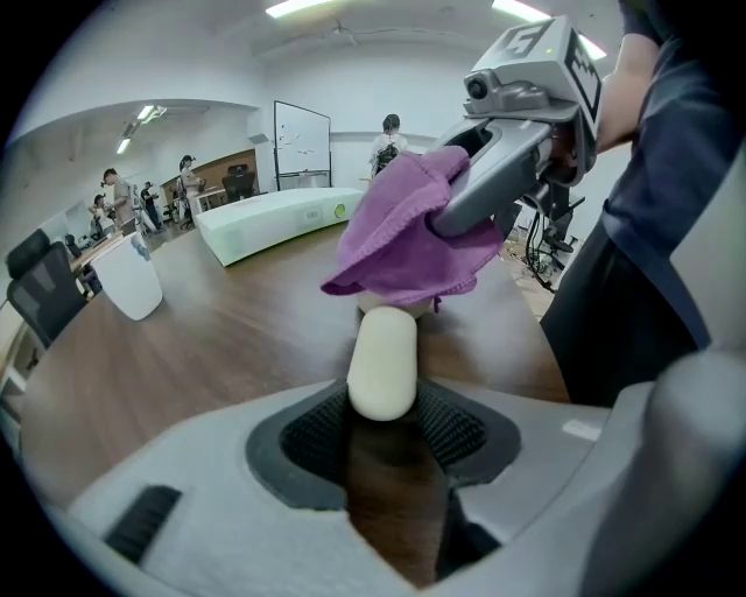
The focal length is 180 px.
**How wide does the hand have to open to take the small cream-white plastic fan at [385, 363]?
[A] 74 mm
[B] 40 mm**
B

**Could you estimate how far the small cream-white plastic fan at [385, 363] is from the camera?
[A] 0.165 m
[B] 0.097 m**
B

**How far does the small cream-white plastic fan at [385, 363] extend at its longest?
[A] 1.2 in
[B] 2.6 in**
B

